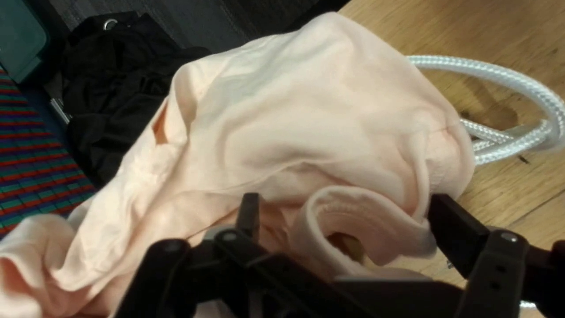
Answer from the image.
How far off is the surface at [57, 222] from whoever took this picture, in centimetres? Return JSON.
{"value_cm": 14.0}
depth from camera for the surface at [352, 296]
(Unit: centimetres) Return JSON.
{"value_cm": 8.3}
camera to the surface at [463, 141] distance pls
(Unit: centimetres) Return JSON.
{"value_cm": 13.3}
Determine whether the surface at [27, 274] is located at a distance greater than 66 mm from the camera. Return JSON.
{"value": true}
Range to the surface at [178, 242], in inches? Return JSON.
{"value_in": 4.3}
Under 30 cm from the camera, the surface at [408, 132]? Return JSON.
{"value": true}
